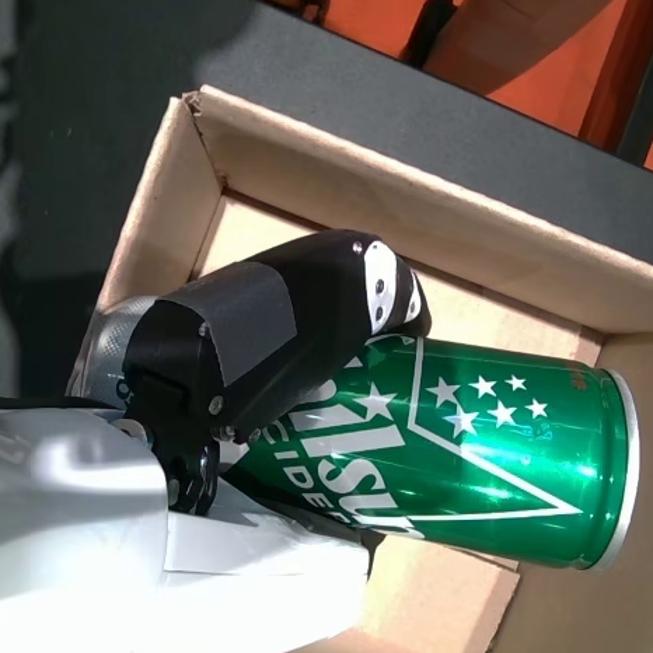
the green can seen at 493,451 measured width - 0.04 metres.
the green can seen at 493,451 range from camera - 0.11 metres.
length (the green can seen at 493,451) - 0.07 metres.
